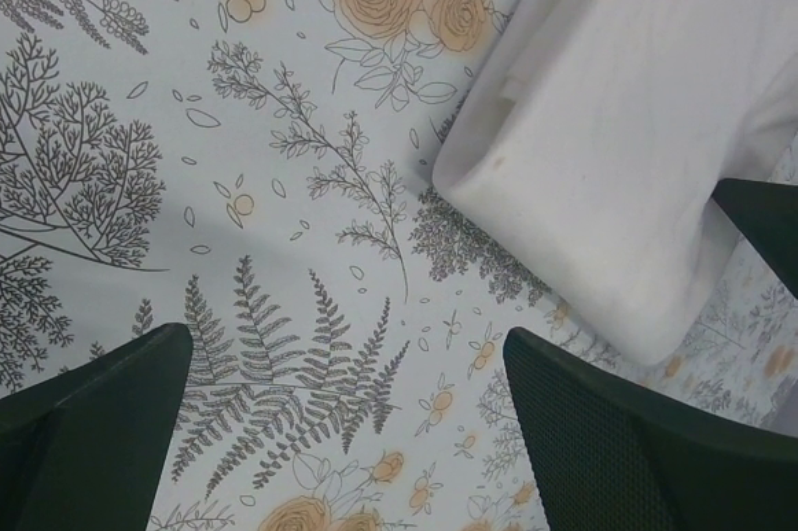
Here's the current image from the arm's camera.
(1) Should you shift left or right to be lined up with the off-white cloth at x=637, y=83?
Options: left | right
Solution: right
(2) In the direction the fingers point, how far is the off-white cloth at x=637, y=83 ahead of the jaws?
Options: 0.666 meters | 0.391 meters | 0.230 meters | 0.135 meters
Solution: 0.135 meters
